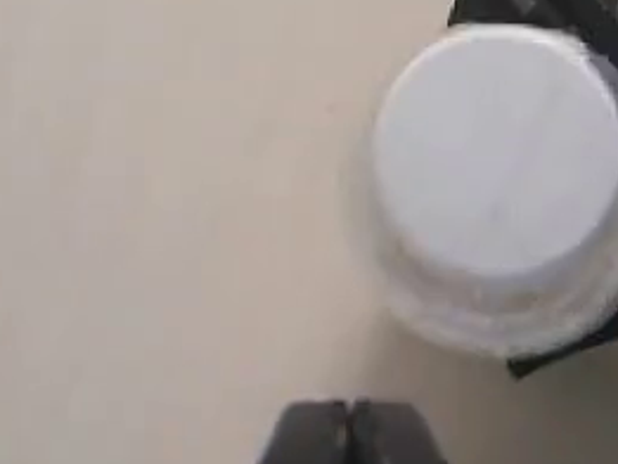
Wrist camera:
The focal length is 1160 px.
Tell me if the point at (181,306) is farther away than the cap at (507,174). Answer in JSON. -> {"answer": true}
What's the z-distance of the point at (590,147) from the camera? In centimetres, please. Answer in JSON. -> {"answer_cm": 18.4}
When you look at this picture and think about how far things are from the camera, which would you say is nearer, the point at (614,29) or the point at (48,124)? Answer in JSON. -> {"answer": "point at (614,29)"}
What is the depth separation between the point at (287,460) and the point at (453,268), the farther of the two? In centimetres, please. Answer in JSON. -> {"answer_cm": 8.6}
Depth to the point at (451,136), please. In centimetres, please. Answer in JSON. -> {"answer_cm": 19.0}
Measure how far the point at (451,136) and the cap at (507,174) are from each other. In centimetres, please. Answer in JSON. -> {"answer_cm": 1.1}
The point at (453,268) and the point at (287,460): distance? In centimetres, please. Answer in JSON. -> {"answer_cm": 9.0}
